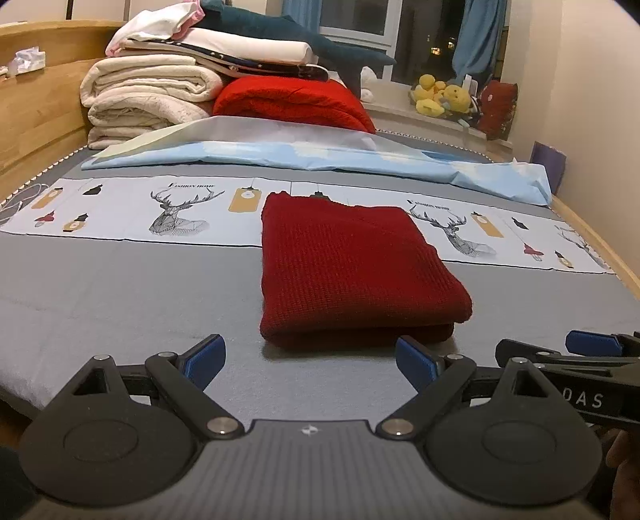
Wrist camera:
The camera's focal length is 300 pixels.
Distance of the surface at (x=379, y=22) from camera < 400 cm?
Yes
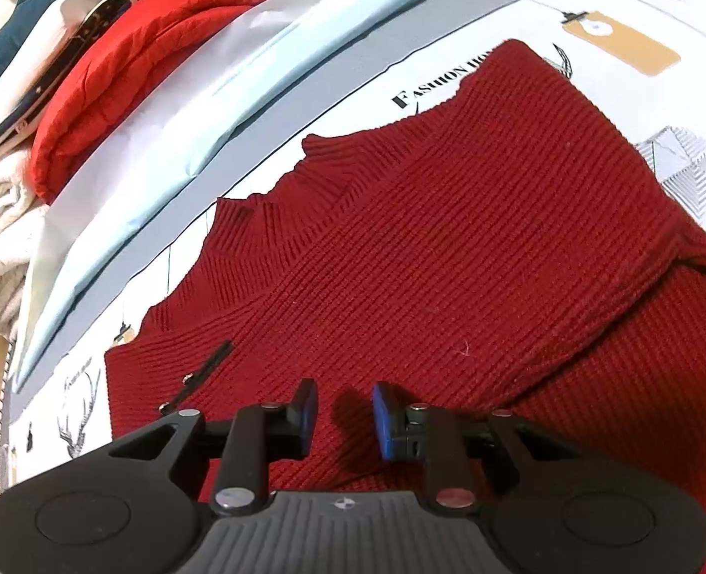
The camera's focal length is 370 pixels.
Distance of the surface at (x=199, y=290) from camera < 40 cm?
Yes
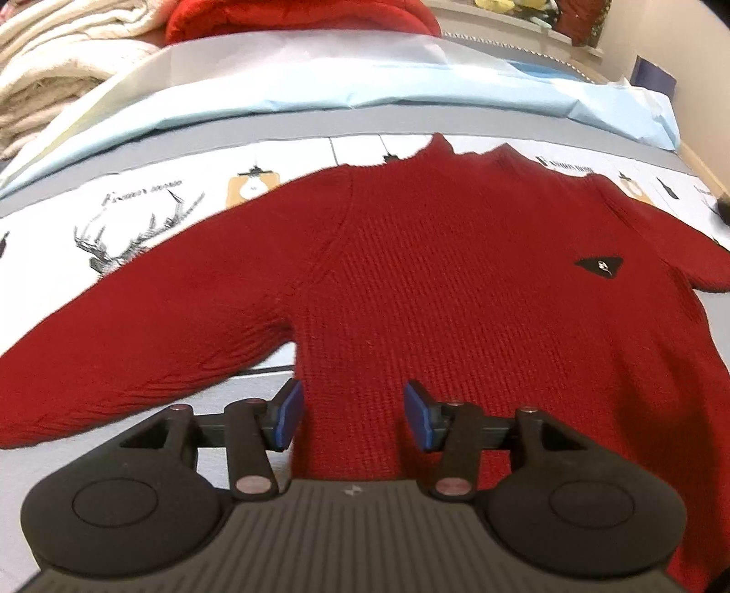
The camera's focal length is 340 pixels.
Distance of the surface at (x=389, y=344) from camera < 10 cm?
No
